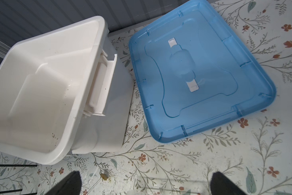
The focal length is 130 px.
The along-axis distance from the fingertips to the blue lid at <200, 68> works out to ten inches.
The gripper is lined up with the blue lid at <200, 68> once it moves five inches to the right and zero inches up.
